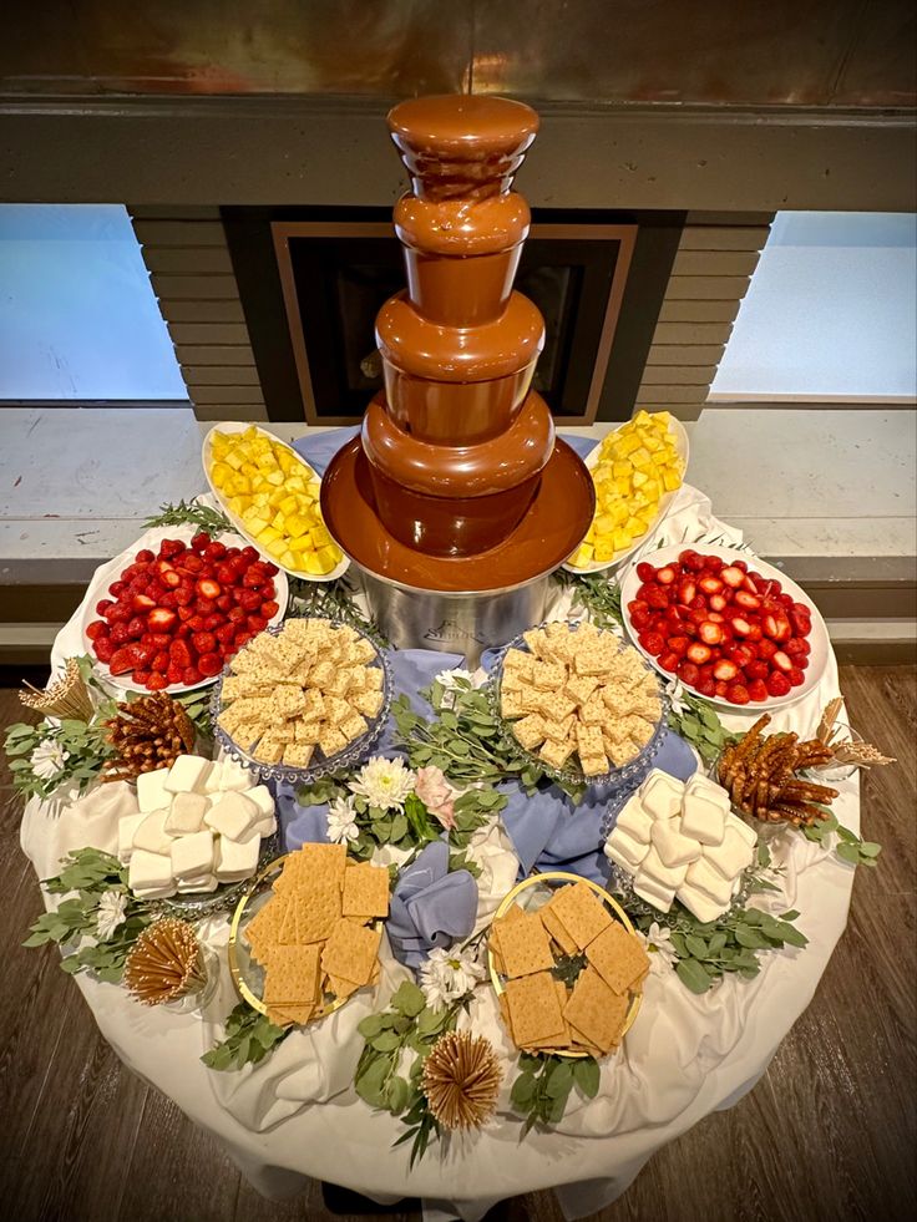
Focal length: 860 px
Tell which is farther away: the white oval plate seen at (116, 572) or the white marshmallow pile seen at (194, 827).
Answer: the white oval plate
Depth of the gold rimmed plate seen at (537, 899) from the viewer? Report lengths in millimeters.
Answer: 1080 mm
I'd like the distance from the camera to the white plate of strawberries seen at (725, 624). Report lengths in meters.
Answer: 1.289 m
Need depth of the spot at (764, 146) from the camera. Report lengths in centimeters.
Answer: 129.6 cm
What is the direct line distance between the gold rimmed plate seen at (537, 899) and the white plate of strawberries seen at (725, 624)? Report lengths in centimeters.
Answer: 50.1 cm
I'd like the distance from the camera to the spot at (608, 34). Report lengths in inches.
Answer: 46.6 in
